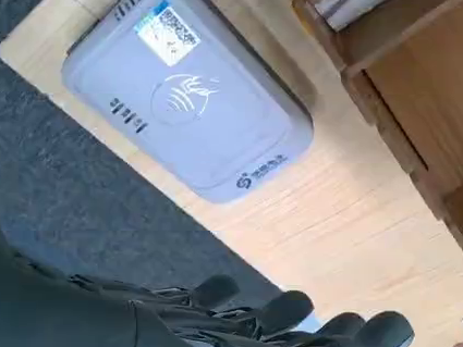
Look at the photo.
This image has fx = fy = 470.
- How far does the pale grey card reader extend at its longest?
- 126 mm.
